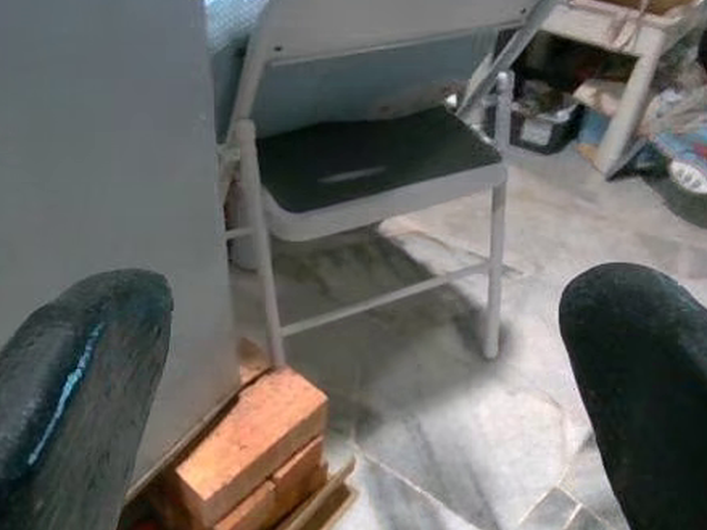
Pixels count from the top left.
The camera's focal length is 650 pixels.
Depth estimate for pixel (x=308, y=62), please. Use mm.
760
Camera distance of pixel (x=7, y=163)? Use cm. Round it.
43
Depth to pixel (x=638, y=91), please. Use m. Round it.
1.55
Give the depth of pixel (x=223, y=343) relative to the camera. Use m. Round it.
0.75
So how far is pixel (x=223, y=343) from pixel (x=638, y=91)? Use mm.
1249
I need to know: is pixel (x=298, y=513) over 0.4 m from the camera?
Yes
